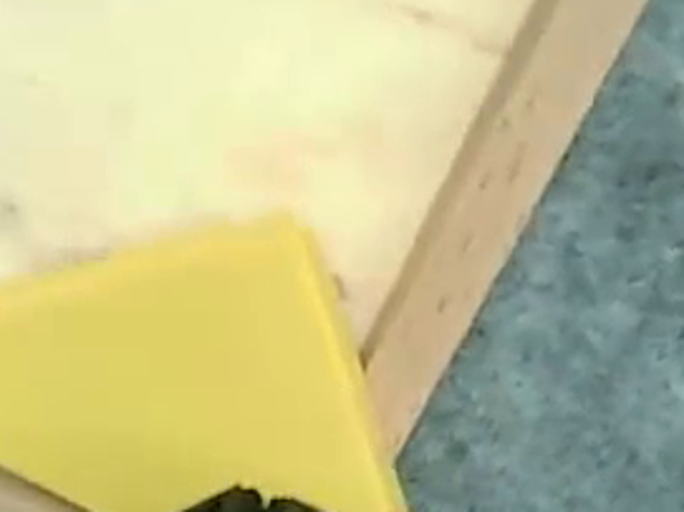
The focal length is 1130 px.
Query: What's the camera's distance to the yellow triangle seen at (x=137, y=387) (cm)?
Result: 14.6
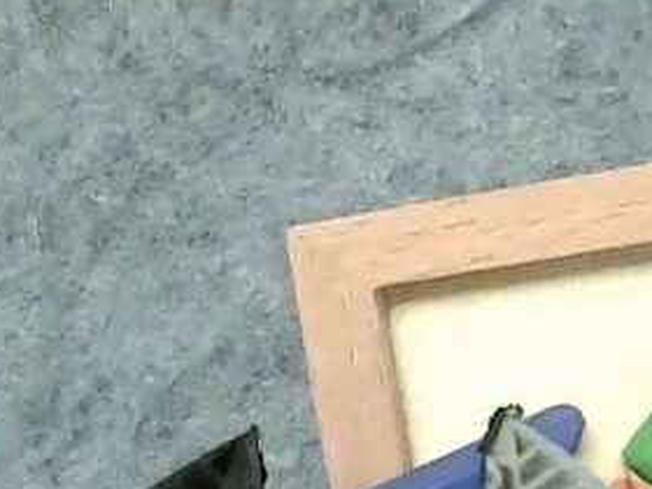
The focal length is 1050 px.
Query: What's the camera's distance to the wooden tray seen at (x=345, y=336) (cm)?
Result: 13.3
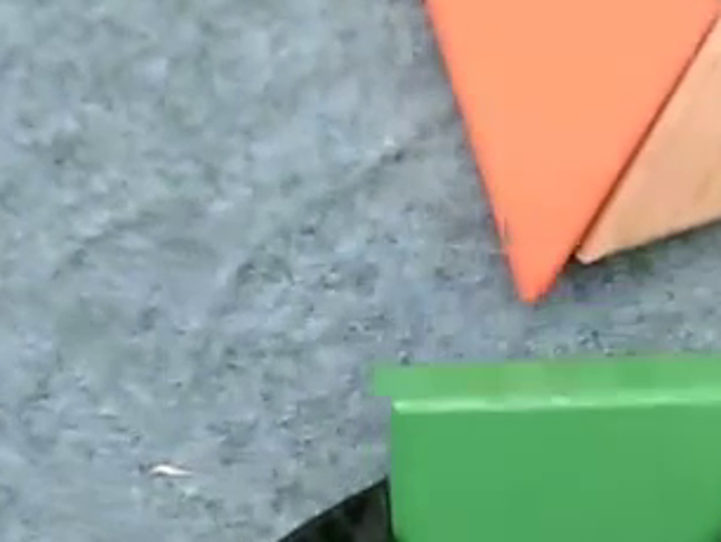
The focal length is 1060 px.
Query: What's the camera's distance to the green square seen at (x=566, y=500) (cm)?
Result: 11.5
